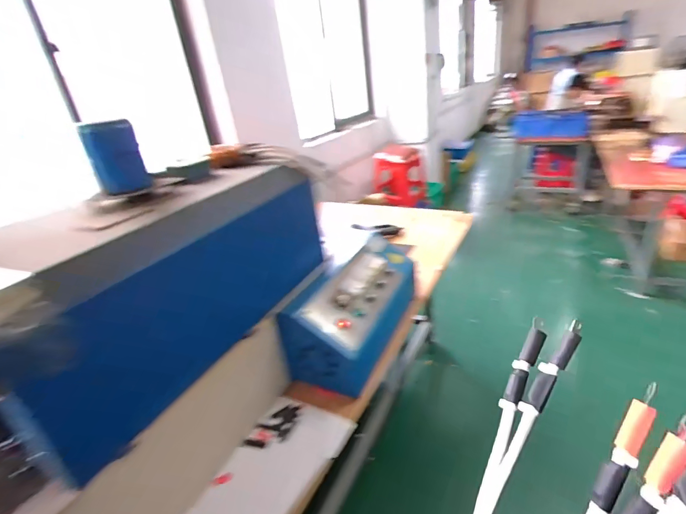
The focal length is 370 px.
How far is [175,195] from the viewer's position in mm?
809

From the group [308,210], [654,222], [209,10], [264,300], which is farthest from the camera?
[654,222]

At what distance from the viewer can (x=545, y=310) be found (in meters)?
2.502

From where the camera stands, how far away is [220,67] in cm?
194.9

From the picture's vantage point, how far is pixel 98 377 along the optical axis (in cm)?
56.3

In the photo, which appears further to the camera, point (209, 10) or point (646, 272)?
point (646, 272)

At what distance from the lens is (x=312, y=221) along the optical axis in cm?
102.4

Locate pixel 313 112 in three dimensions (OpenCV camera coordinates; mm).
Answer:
(-216, -1075, 2733)

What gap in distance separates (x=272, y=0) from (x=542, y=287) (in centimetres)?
251.4

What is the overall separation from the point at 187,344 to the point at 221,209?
25.9 cm

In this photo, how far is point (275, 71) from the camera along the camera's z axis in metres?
2.279

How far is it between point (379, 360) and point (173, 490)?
1.807 feet

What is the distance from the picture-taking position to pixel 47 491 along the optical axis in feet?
1.868

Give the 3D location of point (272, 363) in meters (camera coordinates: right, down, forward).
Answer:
(-0.171, 0.260, 0.926)

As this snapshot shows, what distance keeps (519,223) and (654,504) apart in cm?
268.3

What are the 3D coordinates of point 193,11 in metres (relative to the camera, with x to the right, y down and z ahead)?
(-0.708, -1.165, 1.755)

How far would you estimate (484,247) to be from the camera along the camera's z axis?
2719 millimetres

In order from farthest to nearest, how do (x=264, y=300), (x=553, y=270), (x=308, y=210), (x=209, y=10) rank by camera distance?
(x=553, y=270) → (x=209, y=10) → (x=308, y=210) → (x=264, y=300)

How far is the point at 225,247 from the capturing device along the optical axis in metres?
0.743

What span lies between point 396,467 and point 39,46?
2210 millimetres

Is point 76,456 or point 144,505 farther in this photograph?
point 144,505

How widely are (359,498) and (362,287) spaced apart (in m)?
1.160

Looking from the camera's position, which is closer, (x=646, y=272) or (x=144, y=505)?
(x=144, y=505)
